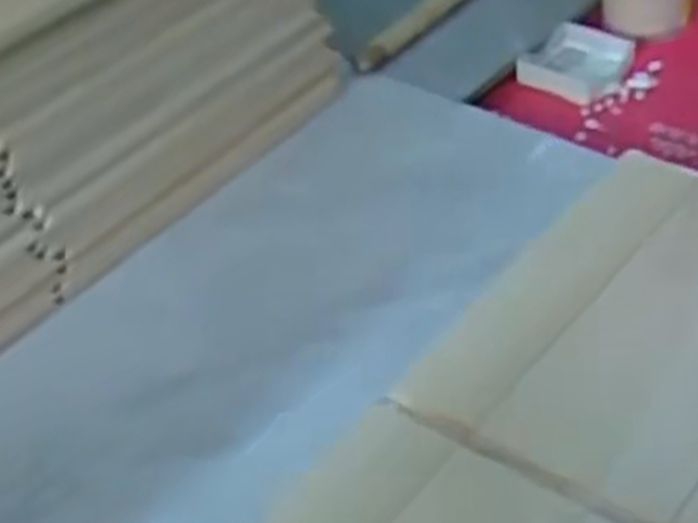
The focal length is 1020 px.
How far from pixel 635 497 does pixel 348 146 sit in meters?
0.372

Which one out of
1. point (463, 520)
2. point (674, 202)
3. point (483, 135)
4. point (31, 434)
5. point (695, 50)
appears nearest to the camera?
point (463, 520)

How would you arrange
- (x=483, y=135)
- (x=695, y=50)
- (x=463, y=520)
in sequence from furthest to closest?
(x=695, y=50)
(x=483, y=135)
(x=463, y=520)

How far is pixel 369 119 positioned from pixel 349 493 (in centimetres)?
34.7

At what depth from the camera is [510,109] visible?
816 mm

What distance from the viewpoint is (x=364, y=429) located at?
551 millimetres

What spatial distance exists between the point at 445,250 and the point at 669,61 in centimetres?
30.9

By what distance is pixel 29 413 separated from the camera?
572 mm

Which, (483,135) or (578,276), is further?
(483,135)

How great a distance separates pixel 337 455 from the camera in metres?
0.547

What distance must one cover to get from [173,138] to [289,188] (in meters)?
0.084

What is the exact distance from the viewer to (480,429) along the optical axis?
535 mm

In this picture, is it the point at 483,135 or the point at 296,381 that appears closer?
the point at 296,381

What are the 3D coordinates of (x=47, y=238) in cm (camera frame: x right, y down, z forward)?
(-18.1, -1.3, 64.8)

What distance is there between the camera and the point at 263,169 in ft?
2.487

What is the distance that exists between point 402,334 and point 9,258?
238 millimetres

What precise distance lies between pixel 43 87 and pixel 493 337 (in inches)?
11.92

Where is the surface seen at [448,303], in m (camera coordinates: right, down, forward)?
(0.063, 0.027, 0.639)

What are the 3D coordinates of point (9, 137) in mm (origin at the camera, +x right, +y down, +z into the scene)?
(-198, -72, 636)

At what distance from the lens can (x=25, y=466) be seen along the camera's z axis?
21.73 inches

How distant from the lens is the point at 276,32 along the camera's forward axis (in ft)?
2.479

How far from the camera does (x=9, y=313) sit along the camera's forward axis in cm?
64.4

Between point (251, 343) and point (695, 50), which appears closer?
point (251, 343)
